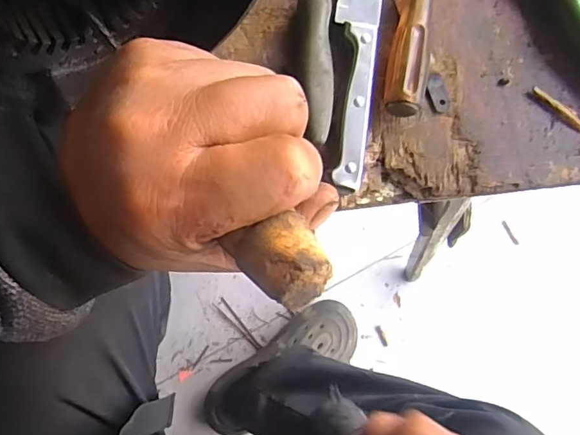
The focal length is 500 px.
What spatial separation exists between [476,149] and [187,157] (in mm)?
258

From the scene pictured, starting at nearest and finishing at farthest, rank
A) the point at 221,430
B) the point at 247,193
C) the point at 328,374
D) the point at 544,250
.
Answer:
1. the point at 247,193
2. the point at 328,374
3. the point at 221,430
4. the point at 544,250

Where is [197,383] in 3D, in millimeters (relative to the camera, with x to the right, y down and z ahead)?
(-169, 299, 881)

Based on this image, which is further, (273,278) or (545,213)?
(545,213)

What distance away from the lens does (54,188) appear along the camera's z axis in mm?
186

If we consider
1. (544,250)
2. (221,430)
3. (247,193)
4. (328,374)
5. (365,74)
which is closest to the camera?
(247,193)

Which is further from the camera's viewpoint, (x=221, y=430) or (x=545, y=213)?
(x=545, y=213)

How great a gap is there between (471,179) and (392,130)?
2.50 inches

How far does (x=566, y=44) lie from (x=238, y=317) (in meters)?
0.688

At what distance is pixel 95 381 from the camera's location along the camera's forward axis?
40.2cm

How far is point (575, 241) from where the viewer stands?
0.950 meters

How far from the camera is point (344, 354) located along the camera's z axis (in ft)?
2.912

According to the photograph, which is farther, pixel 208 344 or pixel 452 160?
pixel 208 344

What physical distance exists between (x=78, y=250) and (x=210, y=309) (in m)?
0.725

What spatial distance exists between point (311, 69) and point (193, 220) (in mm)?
195

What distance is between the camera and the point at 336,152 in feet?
1.089

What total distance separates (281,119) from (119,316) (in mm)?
309

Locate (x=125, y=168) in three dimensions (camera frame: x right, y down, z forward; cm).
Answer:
(-5.4, -1.6, 15.7)

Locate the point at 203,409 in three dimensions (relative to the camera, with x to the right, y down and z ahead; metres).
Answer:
(-0.153, 0.335, 0.855)

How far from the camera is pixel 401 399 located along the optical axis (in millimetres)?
578

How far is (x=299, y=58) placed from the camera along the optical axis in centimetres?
33.0

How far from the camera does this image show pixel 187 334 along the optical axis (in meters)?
0.883

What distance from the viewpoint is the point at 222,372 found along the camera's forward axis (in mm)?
892
